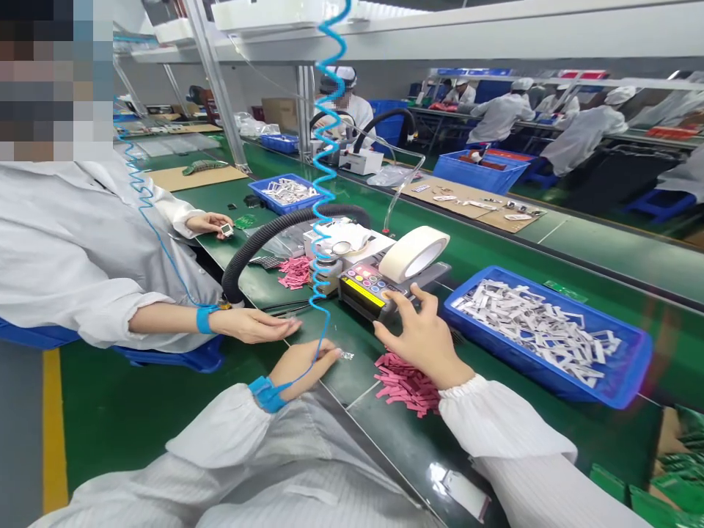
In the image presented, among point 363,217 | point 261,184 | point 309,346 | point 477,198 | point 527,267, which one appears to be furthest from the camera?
point 477,198

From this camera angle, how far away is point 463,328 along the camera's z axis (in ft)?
1.40

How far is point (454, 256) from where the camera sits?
625 millimetres

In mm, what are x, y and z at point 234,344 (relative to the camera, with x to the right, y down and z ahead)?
(-542, 488, 1014)

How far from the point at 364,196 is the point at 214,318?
98.6 cm

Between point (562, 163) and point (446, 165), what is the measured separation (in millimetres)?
2171

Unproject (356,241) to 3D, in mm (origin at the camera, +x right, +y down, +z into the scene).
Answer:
(6, -56, 422)

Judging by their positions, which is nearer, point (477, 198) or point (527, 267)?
point (527, 267)

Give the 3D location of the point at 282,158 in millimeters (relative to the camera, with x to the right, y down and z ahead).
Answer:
(-413, -832, 1302)

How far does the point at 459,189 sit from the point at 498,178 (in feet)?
3.58

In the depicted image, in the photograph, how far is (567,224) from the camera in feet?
2.85

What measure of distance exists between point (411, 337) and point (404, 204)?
69.0 cm

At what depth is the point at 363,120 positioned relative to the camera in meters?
1.53

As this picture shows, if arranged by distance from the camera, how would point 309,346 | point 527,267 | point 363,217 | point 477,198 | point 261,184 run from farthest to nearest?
point 477,198 > point 261,184 > point 527,267 > point 363,217 > point 309,346

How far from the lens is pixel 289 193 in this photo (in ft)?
2.56

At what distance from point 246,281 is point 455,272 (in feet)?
1.64

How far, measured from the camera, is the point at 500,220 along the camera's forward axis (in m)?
0.80

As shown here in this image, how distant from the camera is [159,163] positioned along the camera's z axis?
1.05m

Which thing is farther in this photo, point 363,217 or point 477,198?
point 477,198

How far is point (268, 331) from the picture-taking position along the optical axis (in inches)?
13.33

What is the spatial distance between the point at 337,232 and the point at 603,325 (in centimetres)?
50.6

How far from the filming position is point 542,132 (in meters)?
3.57
